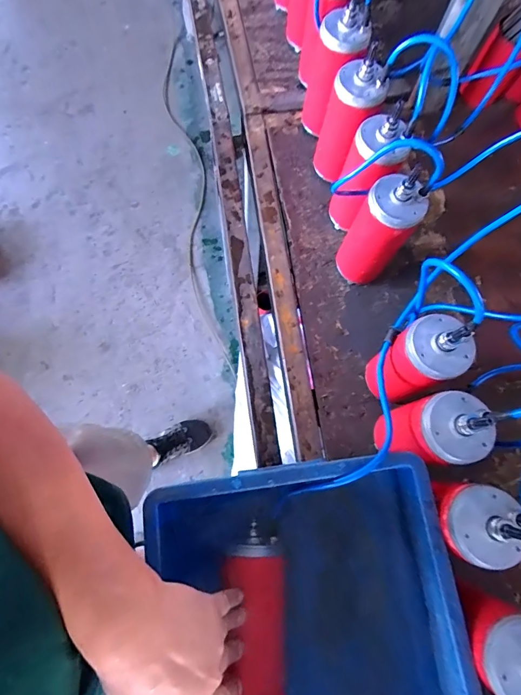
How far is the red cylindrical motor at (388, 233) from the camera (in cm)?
54.4
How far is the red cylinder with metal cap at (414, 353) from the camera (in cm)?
49.0
